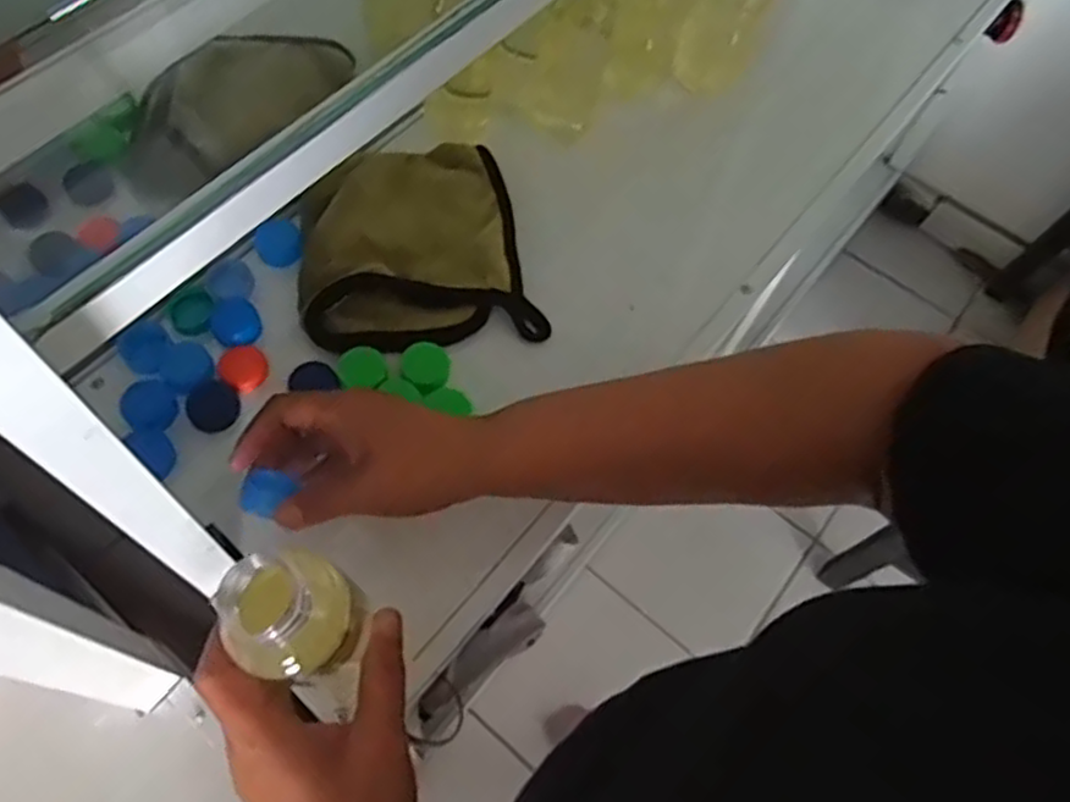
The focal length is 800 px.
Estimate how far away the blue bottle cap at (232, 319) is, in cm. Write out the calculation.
Edges: (208, 322), (262, 322)
Real span ≈ 3.6 cm
Span in the image = 262 − 208 = 54 px
Depth = focal length × real span ÷ span in the image = 800 × 3.6 ÷ 54 = 53.3 cm
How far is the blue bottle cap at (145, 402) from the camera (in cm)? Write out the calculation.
Edges: (119, 405), (179, 405)
Real span ≈ 3.8 cm
Span in the image = 179 − 119 = 60 px
Depth = focal length × real span ÷ span in the image = 800 × 3.8 ÷ 60 = 50.7 cm
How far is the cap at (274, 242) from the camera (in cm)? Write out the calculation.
Edges: (277, 216), (277, 268)
Real span ≈ 3.6 cm
Span in the image = 268 − 216 = 52 px
Depth = focal length × real span ÷ span in the image = 800 × 3.6 ÷ 52 = 55.4 cm
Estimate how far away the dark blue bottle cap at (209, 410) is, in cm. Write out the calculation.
Edges: (183, 406), (241, 406)
Real span ≈ 3.6 cm
Span in the image = 241 − 183 = 58 px
Depth = focal length × real span ÷ span in the image = 800 × 3.6 ÷ 58 = 49.7 cm
